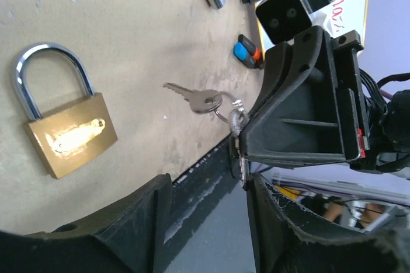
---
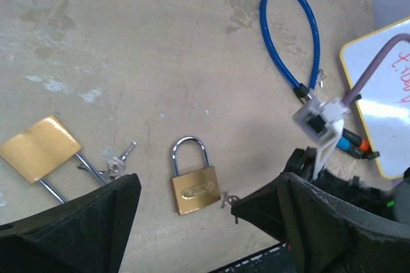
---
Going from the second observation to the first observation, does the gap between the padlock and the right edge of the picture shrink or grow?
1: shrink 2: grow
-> 2
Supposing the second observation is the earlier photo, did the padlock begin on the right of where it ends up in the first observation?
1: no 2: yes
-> 2
